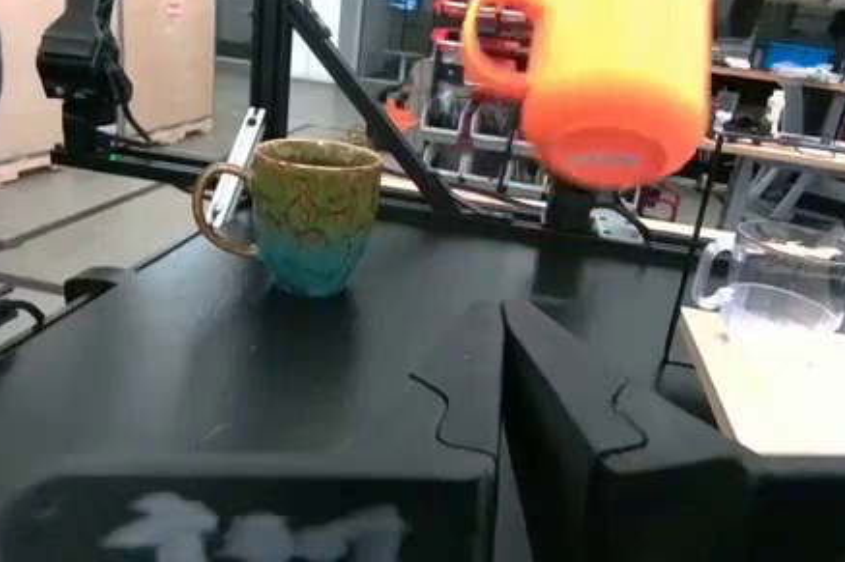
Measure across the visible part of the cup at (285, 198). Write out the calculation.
True size ≈ 11.2 cm
Opposite edges: (269, 270), (298, 140)
Size in the image = √((298 - 269)² + (270 - 140)²) = 133 px
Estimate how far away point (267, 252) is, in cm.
49.3
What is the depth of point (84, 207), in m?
3.21
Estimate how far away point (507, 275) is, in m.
0.61
